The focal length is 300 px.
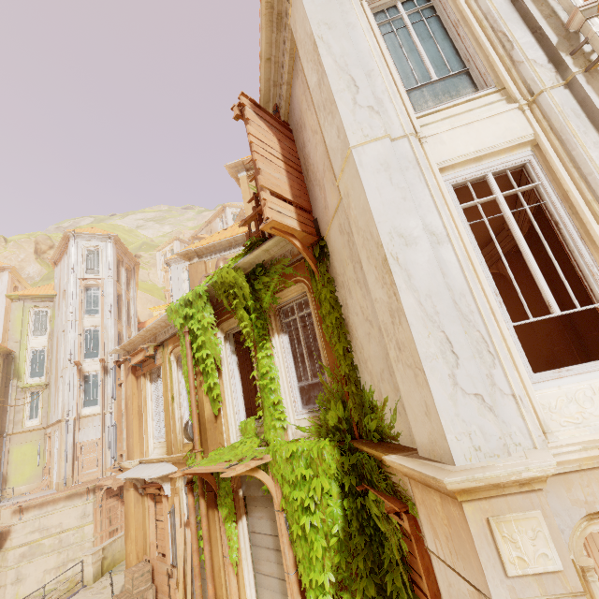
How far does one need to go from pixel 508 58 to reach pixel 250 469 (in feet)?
26.6

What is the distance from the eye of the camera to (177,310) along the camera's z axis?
9.19m

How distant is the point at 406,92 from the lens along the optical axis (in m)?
4.71

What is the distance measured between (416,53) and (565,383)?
17.2 ft

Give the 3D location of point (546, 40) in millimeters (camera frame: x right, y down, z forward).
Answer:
(3175, -3331, 3855)

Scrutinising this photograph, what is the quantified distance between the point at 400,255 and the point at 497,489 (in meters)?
2.37

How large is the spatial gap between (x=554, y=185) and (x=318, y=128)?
384 cm

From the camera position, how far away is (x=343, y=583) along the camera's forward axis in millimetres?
5199

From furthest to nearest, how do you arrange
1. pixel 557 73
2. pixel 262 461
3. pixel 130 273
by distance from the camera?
pixel 130 273 → pixel 262 461 → pixel 557 73

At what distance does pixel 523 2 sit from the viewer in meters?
4.05

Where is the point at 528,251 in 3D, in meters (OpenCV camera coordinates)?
(2.71, -0.57, 3.55)

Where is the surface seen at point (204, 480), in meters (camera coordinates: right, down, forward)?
(-2.47, 4.71, 7.80)

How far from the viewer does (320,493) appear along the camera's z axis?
5.49m

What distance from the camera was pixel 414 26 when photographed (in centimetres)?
504

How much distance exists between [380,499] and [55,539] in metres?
24.4

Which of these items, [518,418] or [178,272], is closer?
[518,418]

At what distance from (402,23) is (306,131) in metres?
2.35

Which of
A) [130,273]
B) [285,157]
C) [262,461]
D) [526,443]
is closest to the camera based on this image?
[526,443]

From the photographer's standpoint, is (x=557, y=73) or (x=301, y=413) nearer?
(x=557, y=73)

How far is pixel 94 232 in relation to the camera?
91.3 ft

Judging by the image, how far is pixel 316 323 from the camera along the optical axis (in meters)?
6.69

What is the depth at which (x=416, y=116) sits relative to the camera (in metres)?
4.30

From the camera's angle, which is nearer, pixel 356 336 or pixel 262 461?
pixel 356 336
